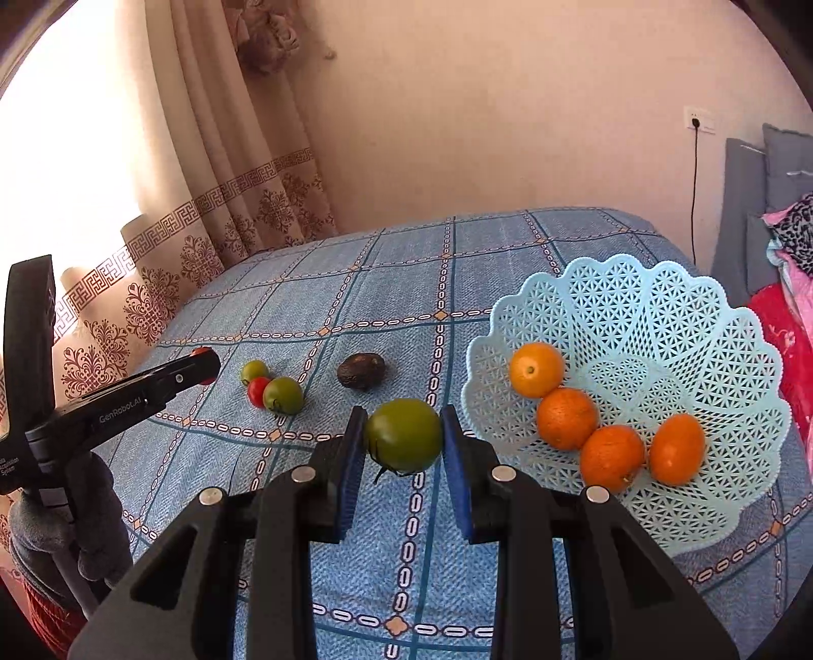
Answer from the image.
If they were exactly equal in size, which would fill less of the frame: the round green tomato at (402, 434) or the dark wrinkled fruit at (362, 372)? The dark wrinkled fruit
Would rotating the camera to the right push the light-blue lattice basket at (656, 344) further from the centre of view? No
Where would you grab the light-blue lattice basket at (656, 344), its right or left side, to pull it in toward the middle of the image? Left
